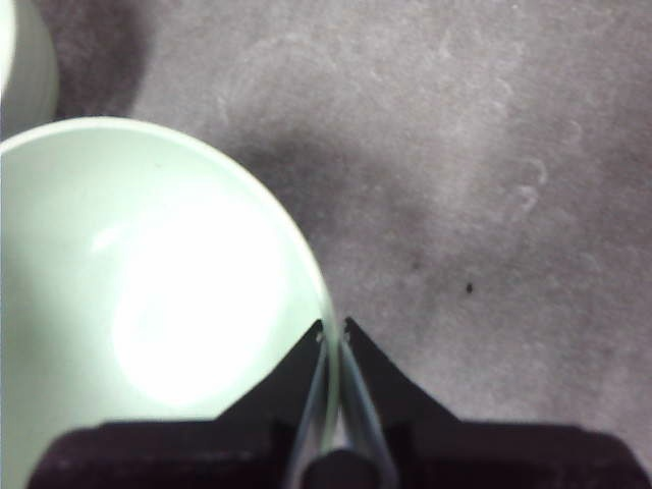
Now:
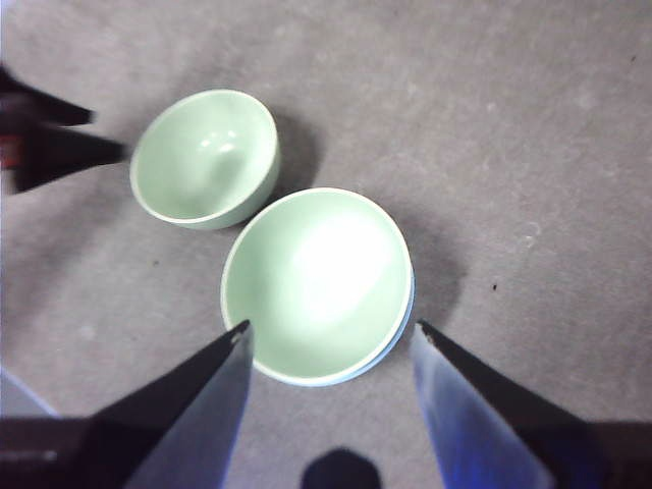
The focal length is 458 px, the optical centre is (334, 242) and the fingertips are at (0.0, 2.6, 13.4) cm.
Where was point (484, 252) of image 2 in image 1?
[448, 222]
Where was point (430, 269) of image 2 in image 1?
[355, 260]
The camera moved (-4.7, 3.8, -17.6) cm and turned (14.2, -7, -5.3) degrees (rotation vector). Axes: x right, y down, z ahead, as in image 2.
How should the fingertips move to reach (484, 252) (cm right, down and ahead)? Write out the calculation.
Match in image 1: (448, 222)
Lens distortion: small
With the camera's turn undone = (448, 222) rotated by (-14.2, 7, 5.3) degrees = (509, 353)
Parallax in y = 353 − 252 = 101 px
Pixels from centre = 353 − 242 = 111 px
Depth = (focal length × move down − pixels from centre × move ahead) / parallax = (458 × 3.8 − 111 × (-17.6)) / 101 = (1740.4 − (-1953.6)) / 101 = 3694 / 101 = 36.6 cm
Right of the camera = (x − centre x) × depth / focal length = (484 − 334) × 36.6 / 458 = 12.0 cm
Down from the camera = (y − centre y) × depth / focal length = (252 − 242) × 36.6 / 458 = 0.8 cm
From the fingertips = (right, down, depth) − fingertips = (12.0, 0.8, 36.6) − (0.0, 2.6, 13.4) = (12.0, -1.8, 23.2) cm
If I closed now, would that point be between the fingertips? no
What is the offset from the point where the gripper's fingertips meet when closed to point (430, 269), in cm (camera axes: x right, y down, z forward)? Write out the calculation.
Match in image 1: (355, 260)
Lens distortion: small
With the camera's turn undone = (355, 260) rotated by (-14.2, 7, 5.3) degrees = (407, 383)
Parallax in y = 383 − 269 = 114 px
Pixels from centre = 383 − 242 = 141 px
Depth = (focal length × move down − pixels from centre × move ahead) / parallax = (458 × 3.8 − 141 × (-17.6)) / 114 = (1740.4 − (-2481.6)) / 114 = 4222 / 114 = 37.0 cm
Right of the camera = (x − centre x) × depth / focal length = (430 − 334) × 37.0 / 458 = 7.8 cm
Down from the camera = (y − centre y) × depth / focal length = (269 − 242) × 37.0 / 458 = 2.2 cm
From the fingertips = (right, down, depth) − fingertips = (7.8, 2.2, 37.0) − (0.0, 2.6, 13.4) = (7.8, -0.4, 23.6) cm
If I closed now, would that point be between the fingertips? no
